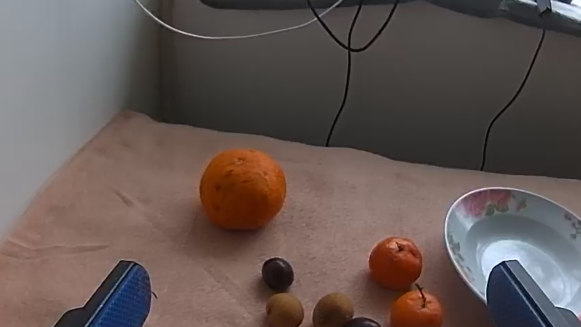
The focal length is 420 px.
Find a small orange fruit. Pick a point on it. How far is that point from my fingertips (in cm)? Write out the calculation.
Where the fingertips would meet: at (318, 254), depth ≈ 13.1 cm
Small orange fruit: at (396, 259), depth ≈ 29.9 cm
Forward = object depth - fingertip depth = 29.9 - 13.1 = 16.8 cm
Right of the fingertips ≈ 5.8 cm
Down from the fingertips ≈ 4.9 cm
Distance = √(forward² + right² + down²) = √(16.8² + 5.8² + 4.9²) = 18.4 cm
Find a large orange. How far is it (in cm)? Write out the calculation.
Position in the image: (242, 188)
Opposite edges: (199, 189), (285, 189)
Apparent size = 285 - 199 = 86 px
Actual size ≈ 7.0 cm
Depth = focal length × actual size / apparent size = 420 × 7.0 / 86 = 34.2 cm
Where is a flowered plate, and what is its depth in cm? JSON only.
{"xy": [491, 225], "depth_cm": 36.8}
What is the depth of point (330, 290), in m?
0.302
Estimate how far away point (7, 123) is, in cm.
25.9
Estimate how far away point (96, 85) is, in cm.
40.4
